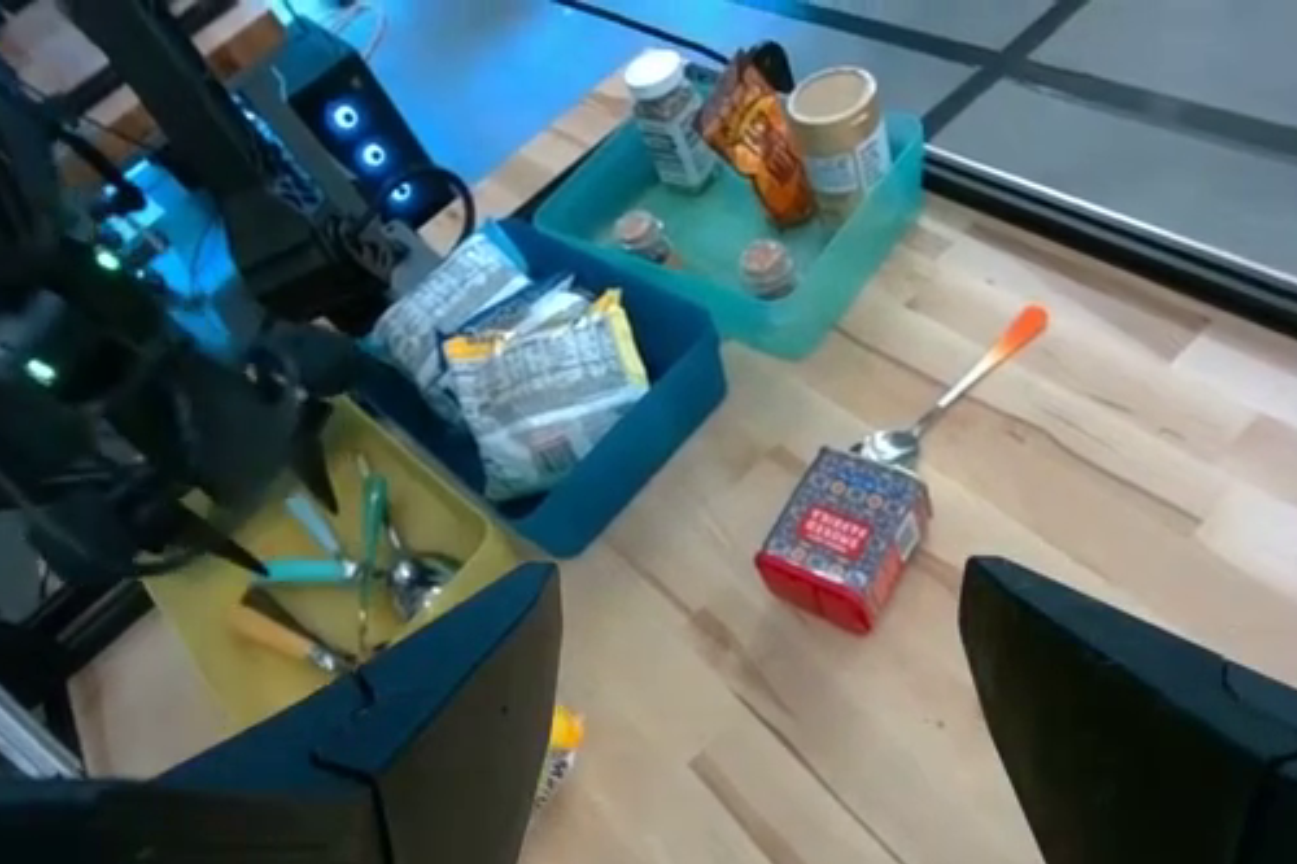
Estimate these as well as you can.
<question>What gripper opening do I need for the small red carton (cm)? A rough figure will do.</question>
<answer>~7 cm.</answer>
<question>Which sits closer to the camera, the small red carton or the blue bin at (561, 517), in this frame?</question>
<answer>The small red carton.</answer>
